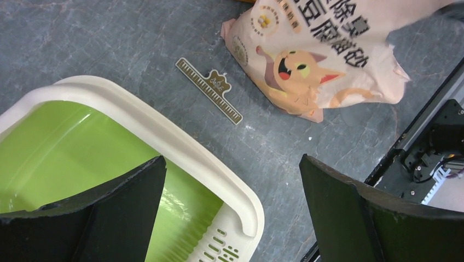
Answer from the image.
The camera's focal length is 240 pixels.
How far laterally do the gripper fingers have to travel to be aligned with the litter box at 79,128, in cm? Round it.
24 centimeters left
How far must I push the gripper forward so the fingertips line up with the litter box at 79,128, in cm? Round it.
16 centimeters
